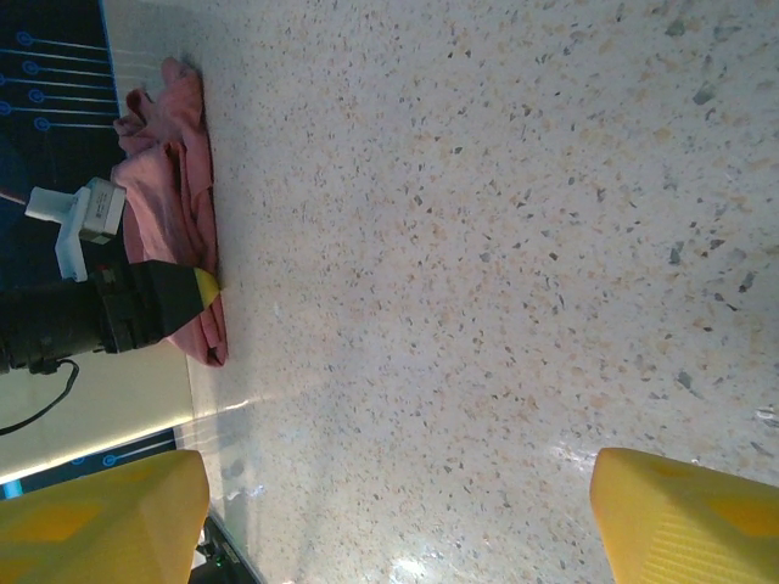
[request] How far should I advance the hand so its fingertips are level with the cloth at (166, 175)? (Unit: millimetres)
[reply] 351
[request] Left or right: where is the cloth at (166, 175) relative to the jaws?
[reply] left
